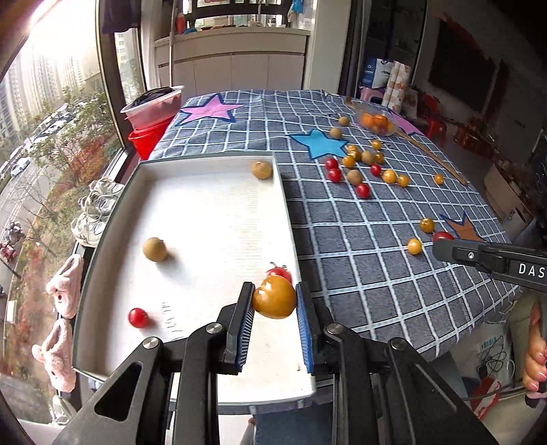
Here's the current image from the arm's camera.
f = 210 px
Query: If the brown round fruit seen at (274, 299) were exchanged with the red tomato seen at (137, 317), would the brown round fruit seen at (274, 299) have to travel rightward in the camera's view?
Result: no
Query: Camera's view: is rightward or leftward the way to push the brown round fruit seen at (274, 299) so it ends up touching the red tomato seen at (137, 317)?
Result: leftward
